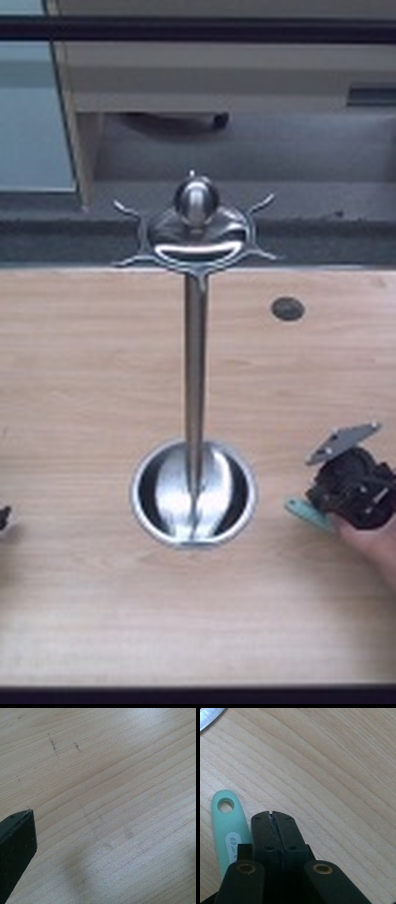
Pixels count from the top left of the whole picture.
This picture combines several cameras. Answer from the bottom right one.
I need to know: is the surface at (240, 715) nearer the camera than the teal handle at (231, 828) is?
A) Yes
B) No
B)

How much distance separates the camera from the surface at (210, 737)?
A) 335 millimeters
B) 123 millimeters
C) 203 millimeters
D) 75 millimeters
B)

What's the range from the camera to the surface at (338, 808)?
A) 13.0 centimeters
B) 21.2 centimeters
A)

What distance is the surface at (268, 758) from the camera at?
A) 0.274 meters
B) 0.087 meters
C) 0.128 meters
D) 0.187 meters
C)

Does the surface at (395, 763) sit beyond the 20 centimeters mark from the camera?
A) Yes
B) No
B)

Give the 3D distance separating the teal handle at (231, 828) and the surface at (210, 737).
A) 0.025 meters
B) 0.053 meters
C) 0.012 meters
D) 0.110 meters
B)

